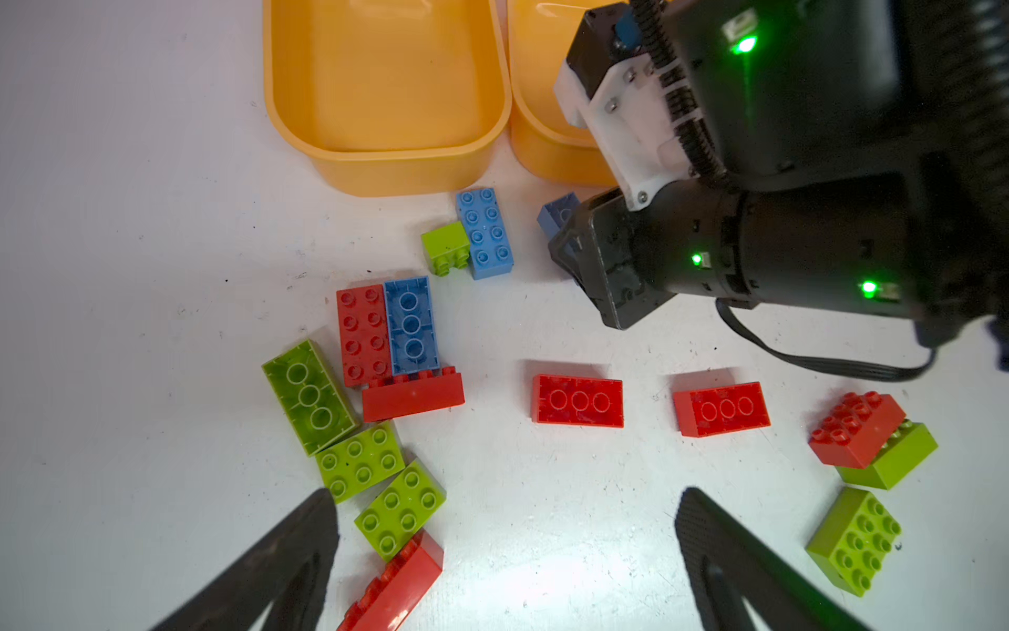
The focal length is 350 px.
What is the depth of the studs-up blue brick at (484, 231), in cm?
27.0
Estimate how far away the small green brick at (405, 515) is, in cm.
20.9
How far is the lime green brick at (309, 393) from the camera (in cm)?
22.5
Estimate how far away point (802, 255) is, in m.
0.128
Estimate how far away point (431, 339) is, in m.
0.258
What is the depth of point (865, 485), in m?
0.278
